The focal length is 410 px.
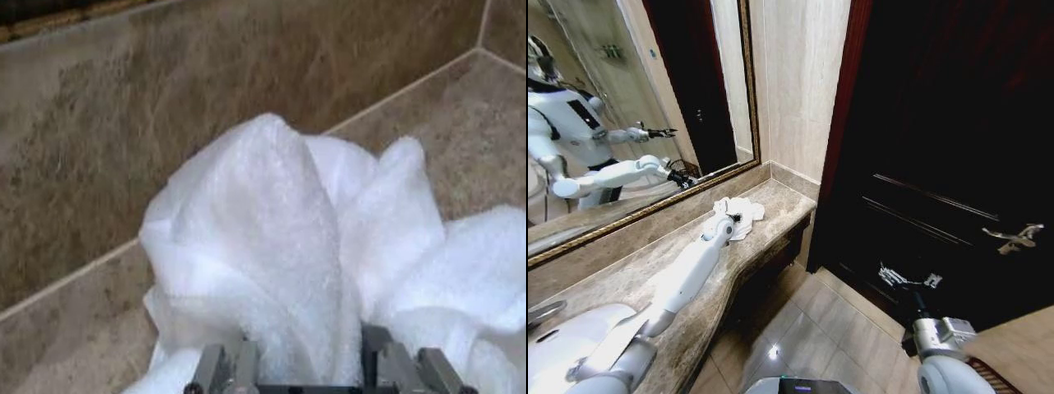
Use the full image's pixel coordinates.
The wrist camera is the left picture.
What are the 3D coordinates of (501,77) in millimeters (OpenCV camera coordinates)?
(260, -98, 424)

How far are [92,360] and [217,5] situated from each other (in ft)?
0.564

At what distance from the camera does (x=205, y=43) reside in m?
0.259

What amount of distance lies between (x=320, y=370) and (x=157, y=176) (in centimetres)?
15.6

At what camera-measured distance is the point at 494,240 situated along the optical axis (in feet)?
0.631

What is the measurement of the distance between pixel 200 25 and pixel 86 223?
0.375ft

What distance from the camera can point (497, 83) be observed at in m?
0.415

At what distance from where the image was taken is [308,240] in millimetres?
187

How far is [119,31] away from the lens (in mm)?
228

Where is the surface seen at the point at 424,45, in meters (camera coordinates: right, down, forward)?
(0.163, -0.116, 0.400)

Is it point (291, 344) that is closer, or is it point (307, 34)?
point (291, 344)

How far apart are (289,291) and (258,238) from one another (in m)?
0.023

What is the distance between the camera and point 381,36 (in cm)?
35.5

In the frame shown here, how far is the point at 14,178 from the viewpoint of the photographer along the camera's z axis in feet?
0.739

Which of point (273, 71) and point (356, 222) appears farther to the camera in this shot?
point (273, 71)

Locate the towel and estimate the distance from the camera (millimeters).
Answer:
(264,225), 187 millimeters

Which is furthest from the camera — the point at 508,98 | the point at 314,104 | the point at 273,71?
the point at 508,98

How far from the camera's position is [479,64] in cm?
44.0
